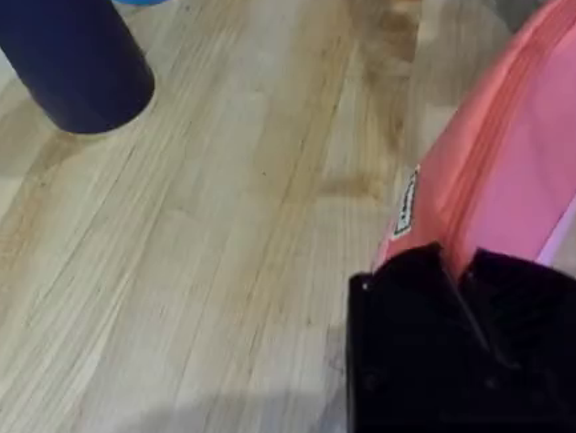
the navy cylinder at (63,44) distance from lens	283 mm
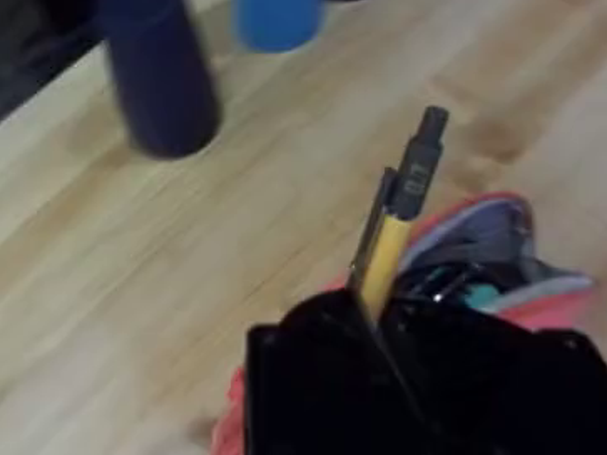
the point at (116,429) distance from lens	371 mm
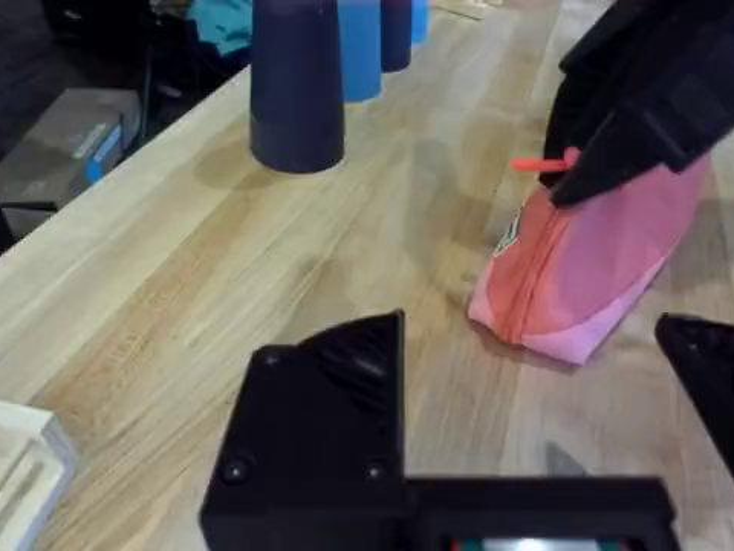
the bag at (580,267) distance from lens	294 mm
